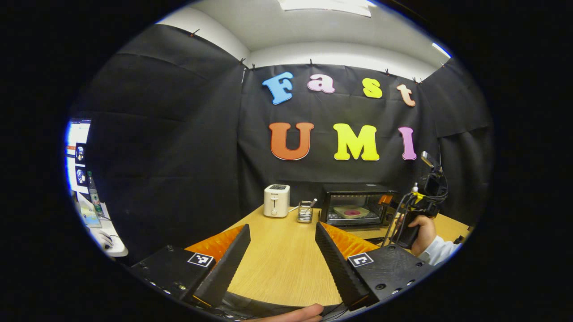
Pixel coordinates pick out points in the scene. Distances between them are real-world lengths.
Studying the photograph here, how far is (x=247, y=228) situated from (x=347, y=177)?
88.3cm

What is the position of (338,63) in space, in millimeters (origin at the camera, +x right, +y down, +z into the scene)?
(518, -1106, 981)

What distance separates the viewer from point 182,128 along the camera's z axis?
0.59 meters

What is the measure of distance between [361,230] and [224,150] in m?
0.92

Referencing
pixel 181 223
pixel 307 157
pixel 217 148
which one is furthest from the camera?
pixel 307 157

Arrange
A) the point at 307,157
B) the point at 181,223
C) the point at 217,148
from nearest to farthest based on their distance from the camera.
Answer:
1. the point at 181,223
2. the point at 217,148
3. the point at 307,157

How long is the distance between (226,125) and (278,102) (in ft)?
1.45

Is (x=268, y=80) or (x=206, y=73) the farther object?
(x=268, y=80)

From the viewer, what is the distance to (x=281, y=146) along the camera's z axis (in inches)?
38.88

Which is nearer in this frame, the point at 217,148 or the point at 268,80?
the point at 217,148

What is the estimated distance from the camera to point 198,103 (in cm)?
64.8

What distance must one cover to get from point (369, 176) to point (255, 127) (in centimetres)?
90.0

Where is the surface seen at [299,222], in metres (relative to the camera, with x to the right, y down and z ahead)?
(0.068, 0.307, 0.614)

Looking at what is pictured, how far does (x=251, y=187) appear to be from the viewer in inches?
41.14

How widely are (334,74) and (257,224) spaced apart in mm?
1326

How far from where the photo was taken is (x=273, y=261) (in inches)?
12.58

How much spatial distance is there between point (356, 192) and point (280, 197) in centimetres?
34.7

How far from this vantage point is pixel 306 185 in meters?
0.94

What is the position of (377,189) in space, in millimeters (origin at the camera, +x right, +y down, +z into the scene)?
(397, 126, 514)

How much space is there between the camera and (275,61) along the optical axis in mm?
1112

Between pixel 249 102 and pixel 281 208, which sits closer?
pixel 281 208

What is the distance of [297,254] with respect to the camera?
0.36 m

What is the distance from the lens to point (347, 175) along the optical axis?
2.915 ft
